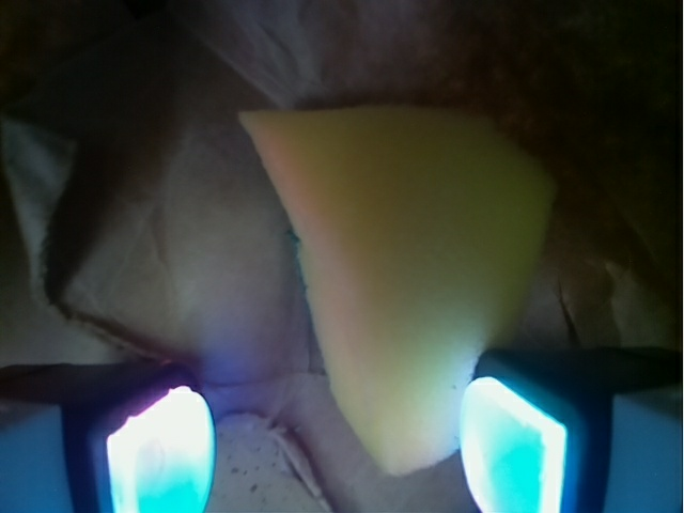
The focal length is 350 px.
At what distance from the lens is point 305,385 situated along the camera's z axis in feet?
0.255

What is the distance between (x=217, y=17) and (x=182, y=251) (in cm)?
5.1

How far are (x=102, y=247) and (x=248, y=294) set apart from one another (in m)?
0.033

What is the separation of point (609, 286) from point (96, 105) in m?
0.121

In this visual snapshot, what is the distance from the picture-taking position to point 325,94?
2.93 inches

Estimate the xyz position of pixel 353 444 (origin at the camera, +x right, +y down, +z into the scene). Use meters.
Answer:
(0.006, 0.041, 0.078)

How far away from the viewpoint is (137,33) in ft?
0.244

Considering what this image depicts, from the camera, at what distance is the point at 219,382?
7.6cm

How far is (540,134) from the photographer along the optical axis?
75 mm

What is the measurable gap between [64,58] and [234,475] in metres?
0.102

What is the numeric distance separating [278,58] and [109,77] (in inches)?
1.48

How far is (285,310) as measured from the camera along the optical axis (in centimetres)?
7.6

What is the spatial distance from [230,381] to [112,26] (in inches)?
3.31

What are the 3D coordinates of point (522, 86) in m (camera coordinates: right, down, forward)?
(0.042, -0.038, 0.072)

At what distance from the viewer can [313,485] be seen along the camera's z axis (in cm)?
7.7

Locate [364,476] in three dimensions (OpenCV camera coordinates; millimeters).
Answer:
(9, 48, 77)

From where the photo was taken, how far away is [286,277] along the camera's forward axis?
0.076 metres

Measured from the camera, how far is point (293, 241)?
2.98 inches
